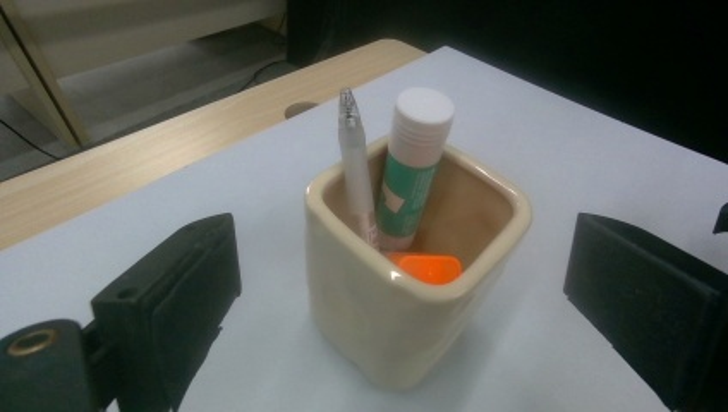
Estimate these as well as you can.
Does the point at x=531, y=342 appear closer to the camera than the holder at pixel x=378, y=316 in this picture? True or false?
False.

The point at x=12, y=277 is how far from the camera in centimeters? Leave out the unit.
23.3

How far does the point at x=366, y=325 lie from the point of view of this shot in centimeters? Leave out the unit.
16.5

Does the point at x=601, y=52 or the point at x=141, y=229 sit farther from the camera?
point at x=601, y=52

